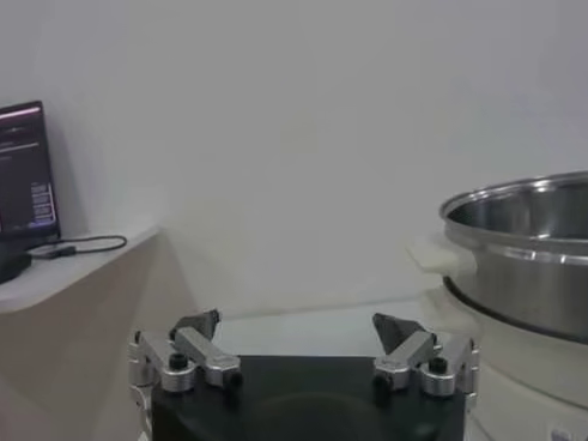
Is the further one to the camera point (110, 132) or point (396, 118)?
point (110, 132)

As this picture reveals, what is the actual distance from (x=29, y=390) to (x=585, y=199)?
3.582 ft

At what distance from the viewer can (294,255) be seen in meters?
0.727

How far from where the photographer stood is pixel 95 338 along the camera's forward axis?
2.657ft

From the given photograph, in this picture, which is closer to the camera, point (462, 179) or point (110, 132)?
point (462, 179)

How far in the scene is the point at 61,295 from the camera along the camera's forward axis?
2.621 ft

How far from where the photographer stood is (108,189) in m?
0.745

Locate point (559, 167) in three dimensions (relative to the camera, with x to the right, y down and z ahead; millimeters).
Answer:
(430, -86, 645)

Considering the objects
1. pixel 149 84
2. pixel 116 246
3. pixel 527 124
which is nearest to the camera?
pixel 116 246

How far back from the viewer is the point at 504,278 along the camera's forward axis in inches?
12.27

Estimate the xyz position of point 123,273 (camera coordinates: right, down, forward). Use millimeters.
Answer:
(-340, 106, 773)

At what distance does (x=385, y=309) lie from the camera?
2.267 feet

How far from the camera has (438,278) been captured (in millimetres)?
703

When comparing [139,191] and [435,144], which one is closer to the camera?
[435,144]

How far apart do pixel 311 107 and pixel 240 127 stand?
0.131 meters

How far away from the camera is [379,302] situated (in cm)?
71.8

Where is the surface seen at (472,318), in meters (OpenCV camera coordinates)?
(0.159, 0.087, 0.354)

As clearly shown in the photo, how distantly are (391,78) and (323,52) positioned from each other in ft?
0.393

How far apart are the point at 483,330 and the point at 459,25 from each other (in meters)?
0.501

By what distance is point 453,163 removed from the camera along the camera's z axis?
26.21 inches

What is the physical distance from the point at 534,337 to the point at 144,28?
73.1cm

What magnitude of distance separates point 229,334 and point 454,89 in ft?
1.853

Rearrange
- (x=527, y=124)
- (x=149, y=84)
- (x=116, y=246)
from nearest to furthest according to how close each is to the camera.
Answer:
(x=116, y=246) < (x=527, y=124) < (x=149, y=84)
